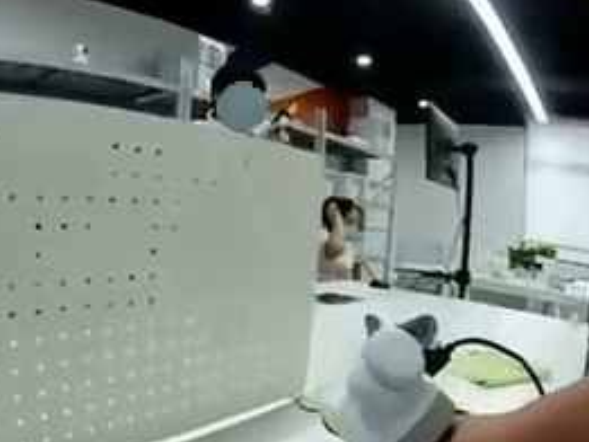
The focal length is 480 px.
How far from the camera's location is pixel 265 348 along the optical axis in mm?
621

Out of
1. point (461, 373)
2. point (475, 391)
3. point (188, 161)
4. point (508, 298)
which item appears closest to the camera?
point (188, 161)

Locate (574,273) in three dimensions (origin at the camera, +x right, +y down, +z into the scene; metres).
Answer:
(3.491, 0.461, 5.162)

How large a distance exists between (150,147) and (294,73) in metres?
4.557

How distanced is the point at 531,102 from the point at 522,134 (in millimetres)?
934

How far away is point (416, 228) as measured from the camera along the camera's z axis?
559.4 cm

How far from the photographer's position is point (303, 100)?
4773 mm

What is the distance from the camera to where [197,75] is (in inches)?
118.04

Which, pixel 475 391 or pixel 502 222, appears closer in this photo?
pixel 475 391

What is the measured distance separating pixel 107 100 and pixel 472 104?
451.1 centimetres

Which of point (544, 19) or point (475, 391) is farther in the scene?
point (544, 19)

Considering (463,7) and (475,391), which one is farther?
(463,7)

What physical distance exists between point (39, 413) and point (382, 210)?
16.132 feet

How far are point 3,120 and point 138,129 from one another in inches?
5.54

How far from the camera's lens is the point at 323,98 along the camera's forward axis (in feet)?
16.472

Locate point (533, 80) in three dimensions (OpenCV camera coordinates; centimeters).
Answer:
(233.2, -144.4, 408.2)

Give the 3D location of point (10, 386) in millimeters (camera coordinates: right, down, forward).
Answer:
(-248, 139, 345)

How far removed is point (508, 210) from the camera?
217.40 inches

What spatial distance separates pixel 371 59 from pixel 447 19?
1.238 metres

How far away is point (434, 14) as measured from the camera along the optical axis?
153.06 inches

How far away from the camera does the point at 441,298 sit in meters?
1.967

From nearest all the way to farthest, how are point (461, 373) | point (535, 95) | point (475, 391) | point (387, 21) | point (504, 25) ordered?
point (475, 391) < point (461, 373) < point (504, 25) < point (387, 21) < point (535, 95)

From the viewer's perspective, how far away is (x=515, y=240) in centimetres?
544.9
